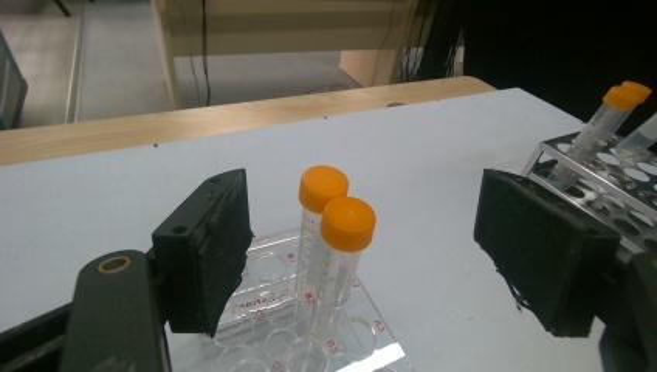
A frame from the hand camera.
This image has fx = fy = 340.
1. What width must the gripper clear to close on the orange cap @ x=349, y=216? Answer in a sentence.
The orange cap @ x=349, y=216 measures 1.9 centimeters across.
2. i need the depth for the orange cap @ x=349, y=216
Answer in a sentence.
The estimated depth of the orange cap @ x=349, y=216 from the camera is 12.8 centimeters.
